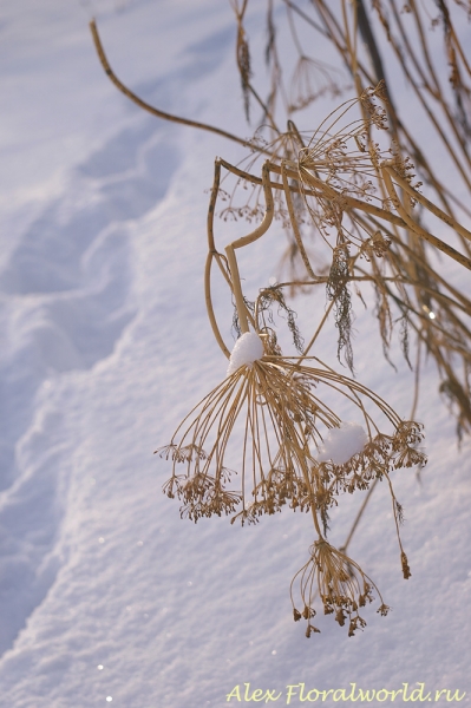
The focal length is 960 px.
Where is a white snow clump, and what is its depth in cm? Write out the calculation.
Pixel: (342, 443)
Edges: (319, 460), (362, 428)
Span in pixels = sqrt((362 - 319)^2 + (460 - 428)^2) = 54 px
Physical span ≈ 2.4 cm
Depth = focal length * physical span / span in pixels = 960 * 2.4 / 54 = 42.7 cm
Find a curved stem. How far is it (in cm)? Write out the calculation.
Pixel: (152, 107)
Edges: (90, 30), (263, 151)
Span in pixels = sqrt((263 - 90)^2 + (151 - 30)^2) = 211 px
Physical span ≈ 11.6 cm
Depth = focal length * physical span / span in pixels = 960 * 11.6 / 211 = 52.8 cm
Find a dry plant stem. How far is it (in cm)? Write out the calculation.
Pixel: (209, 261)
Edges: (216, 159), (228, 358)
Span in pixels = sqrt((228 - 216)^2 + (358 - 159)^2) = 199 px
Physical span ≈ 9.2 cm
Depth = focal length * physical span / span in pixels = 960 * 9.2 / 199 = 44.4 cm
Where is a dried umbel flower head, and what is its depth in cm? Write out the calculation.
Pixel: (334, 588)
Edges: (307, 562), (365, 621)
Span in pixels = sqrt((365 - 307)^2 + (621 - 562)^2) = 83 px
Physical span ≈ 3.8 cm
Depth = focal length * physical span / span in pixels = 960 * 3.8 / 83 = 44.0 cm
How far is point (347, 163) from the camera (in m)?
0.431
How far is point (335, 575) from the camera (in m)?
0.432
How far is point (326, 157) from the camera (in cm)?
43.1
